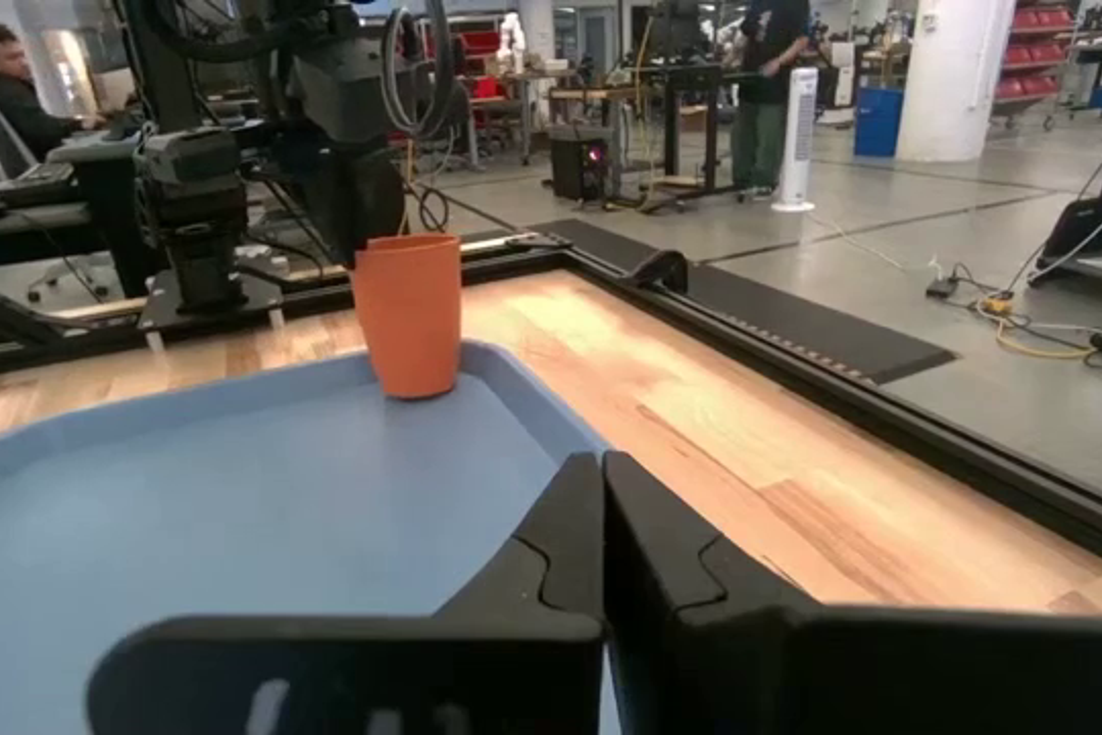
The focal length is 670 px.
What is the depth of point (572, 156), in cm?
438.4
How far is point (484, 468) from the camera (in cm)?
41.4
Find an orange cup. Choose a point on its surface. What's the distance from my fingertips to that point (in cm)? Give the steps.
Where the fingertips would meet: pixel (588, 484), depth: about 10.9 cm
Orange cup: pixel (407, 282), depth: about 44.4 cm
Forward = object depth - fingertip depth = 44.4 - 10.9 = 33.5 cm
Right of the fingertips: about -8.9 cm
Down from the fingertips: about -7.8 cm
Total distance = sqrt(forward^2 + right^2 + down^2) = sqrt(33.5^2 + (-8.9)^2 + (-7.8)^2) = 35.5 cm
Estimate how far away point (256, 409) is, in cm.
49.9
